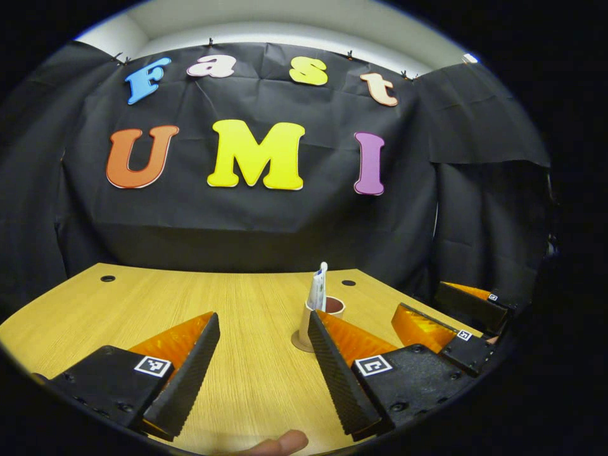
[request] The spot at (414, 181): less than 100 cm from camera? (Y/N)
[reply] Y
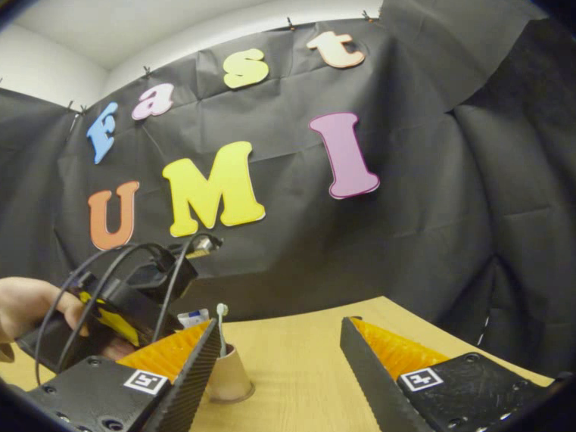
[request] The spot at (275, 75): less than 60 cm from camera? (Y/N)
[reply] N
